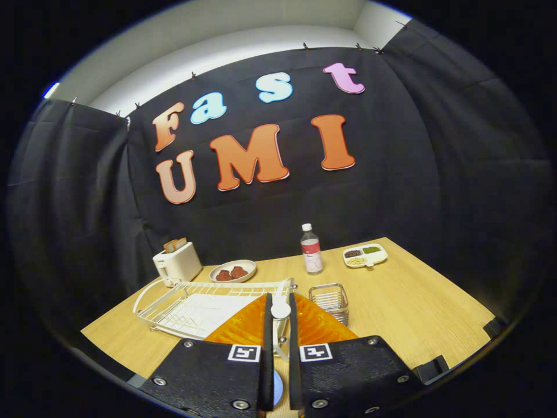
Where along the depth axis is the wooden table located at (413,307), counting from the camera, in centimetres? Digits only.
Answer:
27.7
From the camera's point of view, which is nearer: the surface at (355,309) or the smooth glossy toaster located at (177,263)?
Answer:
surface at (355,309)
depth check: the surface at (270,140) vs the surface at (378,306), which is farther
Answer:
surface at (270,140)
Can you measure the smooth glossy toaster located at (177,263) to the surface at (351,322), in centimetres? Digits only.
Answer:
60.9
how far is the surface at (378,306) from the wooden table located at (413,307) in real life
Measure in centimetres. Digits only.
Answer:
8.6
